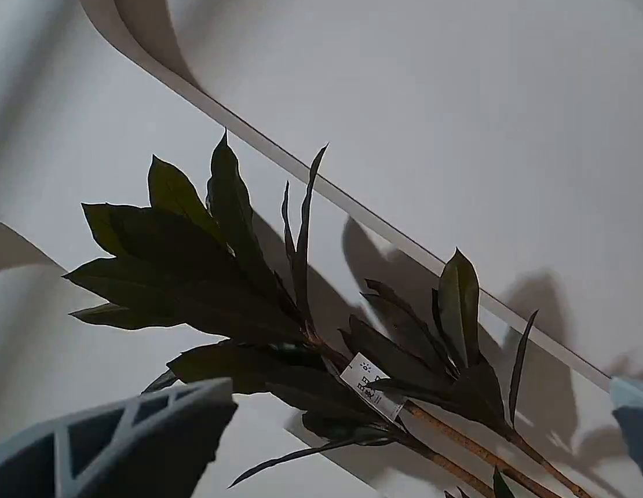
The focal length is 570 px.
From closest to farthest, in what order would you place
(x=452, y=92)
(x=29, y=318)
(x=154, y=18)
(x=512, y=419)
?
(x=512, y=419), (x=452, y=92), (x=154, y=18), (x=29, y=318)

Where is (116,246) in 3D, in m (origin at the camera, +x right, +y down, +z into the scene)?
(-0.321, -0.002, 0.915)

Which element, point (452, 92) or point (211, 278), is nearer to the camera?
point (211, 278)

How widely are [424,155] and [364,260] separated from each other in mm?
325

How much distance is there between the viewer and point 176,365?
37.72 inches

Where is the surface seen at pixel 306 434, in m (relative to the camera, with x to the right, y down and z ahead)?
(-0.042, 0.420, 1.294)

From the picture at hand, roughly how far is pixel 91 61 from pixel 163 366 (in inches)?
30.56

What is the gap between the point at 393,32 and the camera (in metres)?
1.313

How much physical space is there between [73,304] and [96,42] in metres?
0.700

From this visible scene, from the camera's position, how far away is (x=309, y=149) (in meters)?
1.401

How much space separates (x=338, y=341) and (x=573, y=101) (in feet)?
2.579

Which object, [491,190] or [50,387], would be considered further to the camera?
[50,387]

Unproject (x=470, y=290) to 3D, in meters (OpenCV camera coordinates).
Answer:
(0.281, 0.083, 1.066)

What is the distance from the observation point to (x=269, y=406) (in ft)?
4.575

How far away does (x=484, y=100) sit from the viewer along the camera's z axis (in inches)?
50.76

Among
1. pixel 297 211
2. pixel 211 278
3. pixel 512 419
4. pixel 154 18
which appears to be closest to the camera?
pixel 211 278

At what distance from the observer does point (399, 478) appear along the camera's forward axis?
1257 mm

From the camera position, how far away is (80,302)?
157.4 centimetres

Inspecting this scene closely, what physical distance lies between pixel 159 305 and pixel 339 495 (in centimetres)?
83.6

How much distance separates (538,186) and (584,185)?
0.113 metres

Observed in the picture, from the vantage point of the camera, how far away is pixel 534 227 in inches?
51.53

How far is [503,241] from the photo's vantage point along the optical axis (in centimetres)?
133.0

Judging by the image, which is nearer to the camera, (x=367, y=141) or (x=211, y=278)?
(x=211, y=278)
